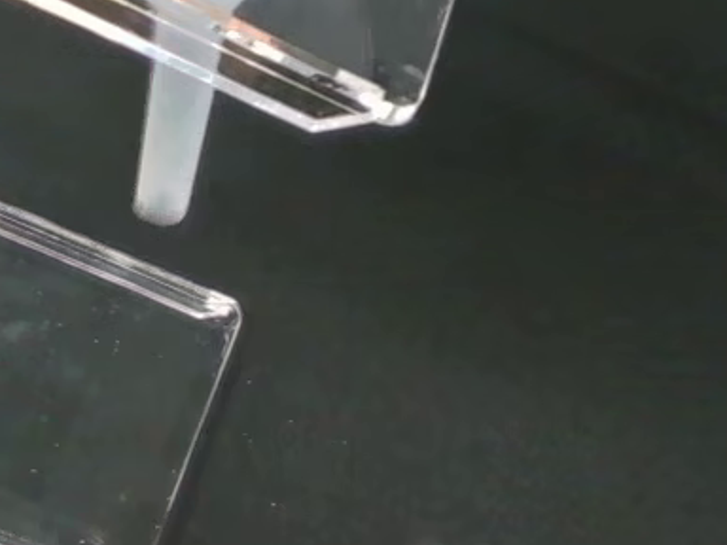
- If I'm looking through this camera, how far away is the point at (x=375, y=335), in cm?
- It's about 36.9cm away.
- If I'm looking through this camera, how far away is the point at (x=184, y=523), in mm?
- Around 313mm.
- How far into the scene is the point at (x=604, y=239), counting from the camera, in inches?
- It's 16.9in away.
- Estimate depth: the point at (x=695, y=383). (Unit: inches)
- 16.1in.
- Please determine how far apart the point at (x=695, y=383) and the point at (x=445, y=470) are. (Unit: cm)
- Best guess: 11.0cm.
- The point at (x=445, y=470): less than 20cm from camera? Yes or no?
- No.
